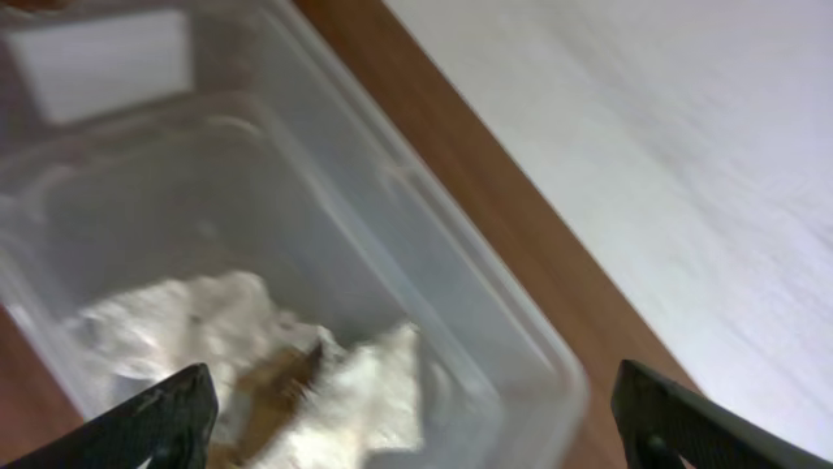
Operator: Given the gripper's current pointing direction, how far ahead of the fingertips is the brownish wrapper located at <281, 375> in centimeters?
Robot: 11.8 centimeters
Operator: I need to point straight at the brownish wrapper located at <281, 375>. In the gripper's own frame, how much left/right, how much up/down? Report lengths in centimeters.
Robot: Left 8.0 centimeters, then down 11.4 centimeters
